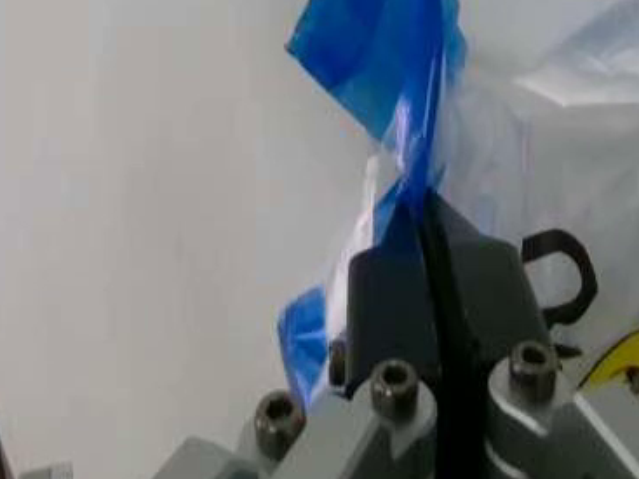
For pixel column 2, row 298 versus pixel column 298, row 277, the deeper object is pixel column 2, row 298.
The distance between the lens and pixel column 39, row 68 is 68 cm.
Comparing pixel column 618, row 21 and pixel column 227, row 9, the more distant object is pixel column 227, row 9.
